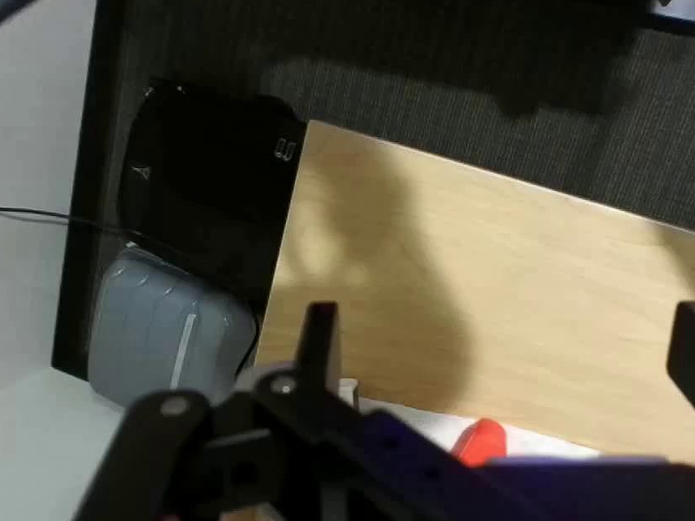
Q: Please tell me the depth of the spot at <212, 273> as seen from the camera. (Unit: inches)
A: 48.2 in.
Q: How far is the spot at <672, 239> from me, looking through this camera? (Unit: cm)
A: 47.9 cm.
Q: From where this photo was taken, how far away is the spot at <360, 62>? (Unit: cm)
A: 127.8 cm.
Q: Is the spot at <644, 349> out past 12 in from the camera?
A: Yes.
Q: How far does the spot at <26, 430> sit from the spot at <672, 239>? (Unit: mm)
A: 1333 mm.
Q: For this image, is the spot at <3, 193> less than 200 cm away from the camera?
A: Yes.
